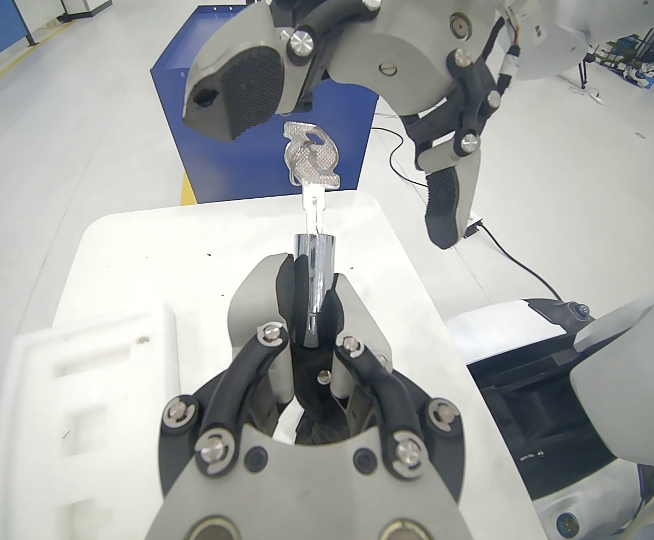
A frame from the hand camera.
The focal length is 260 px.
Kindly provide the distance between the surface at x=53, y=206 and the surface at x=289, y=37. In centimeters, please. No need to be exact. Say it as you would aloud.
One hundred ninety centimetres.
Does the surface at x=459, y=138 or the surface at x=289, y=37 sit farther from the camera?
The surface at x=459, y=138.
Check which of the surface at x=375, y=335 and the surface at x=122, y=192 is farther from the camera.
The surface at x=122, y=192.
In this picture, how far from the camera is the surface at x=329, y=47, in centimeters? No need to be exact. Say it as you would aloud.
Ten centimetres.
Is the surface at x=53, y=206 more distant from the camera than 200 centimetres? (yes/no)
No.
